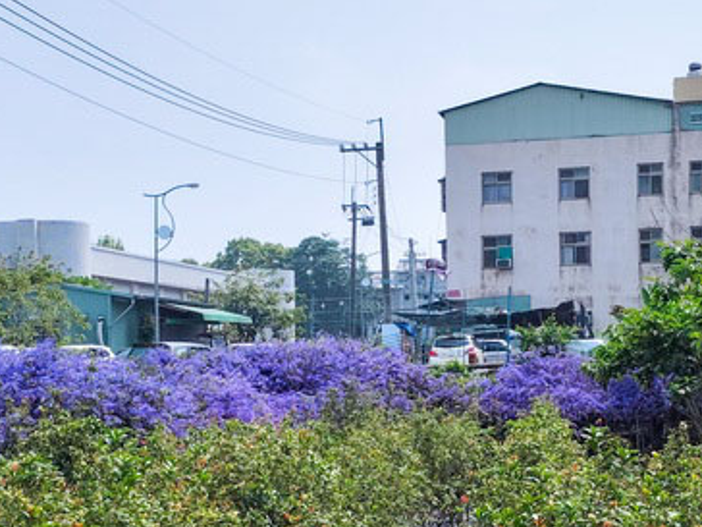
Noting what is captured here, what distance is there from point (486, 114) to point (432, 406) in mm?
22230

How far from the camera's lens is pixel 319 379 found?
50.7 ft

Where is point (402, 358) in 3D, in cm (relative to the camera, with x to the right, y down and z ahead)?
(81, 149, 1719)

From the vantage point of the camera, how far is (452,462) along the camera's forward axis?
34.2ft

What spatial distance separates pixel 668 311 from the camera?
12.4 m

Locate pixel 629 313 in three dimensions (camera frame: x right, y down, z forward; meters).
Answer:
(3.28, 0.60, 12.90)

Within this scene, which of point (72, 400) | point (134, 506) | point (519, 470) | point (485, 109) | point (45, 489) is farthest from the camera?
point (485, 109)

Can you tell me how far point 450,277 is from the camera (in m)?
35.6

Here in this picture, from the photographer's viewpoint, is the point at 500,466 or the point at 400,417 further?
the point at 400,417

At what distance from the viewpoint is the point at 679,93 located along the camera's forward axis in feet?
114

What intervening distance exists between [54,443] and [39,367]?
2.30m

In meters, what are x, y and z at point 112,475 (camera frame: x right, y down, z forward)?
(-1.24, 1.11, 5.72)

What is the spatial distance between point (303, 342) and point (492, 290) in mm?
19236

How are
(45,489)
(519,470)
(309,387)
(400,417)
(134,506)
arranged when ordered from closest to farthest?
(134,506), (45,489), (519,470), (400,417), (309,387)

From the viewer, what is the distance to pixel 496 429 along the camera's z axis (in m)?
15.1

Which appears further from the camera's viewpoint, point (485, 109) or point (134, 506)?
point (485, 109)

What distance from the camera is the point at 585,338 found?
2666cm

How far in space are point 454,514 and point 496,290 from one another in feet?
84.1

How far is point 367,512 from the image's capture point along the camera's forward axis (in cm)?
649

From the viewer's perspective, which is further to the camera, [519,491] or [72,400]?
[72,400]

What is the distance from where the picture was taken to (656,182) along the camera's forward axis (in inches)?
1365

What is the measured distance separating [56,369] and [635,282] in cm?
2705

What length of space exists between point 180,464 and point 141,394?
17.3 ft
